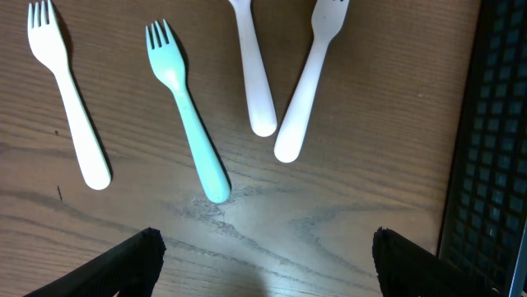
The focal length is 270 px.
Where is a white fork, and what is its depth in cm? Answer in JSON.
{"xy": [46, 42], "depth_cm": 21.1}
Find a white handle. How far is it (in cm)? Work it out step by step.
Pixel: (288, 145)
Edges: (282, 162), (322, 42)
Size in the image = √((322 − 282)² + (162 − 42)²) = 126 px
Real size ≈ 10.4 cm
Depth = focal length × real size / size in the image = 270 × 10.4 / 126 = 22.3 cm
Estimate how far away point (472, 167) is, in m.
0.218
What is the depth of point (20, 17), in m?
0.217
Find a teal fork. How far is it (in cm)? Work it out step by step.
Pixel: (167, 63)
Edges: (151, 24), (222, 201)
Size in the image = √((222 − 151)² + (201 − 24)²) = 191 px
Real size ≈ 15.8 cm
Depth = focal length × real size / size in the image = 270 × 15.8 / 191 = 22.3 cm
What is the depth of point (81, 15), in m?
0.217
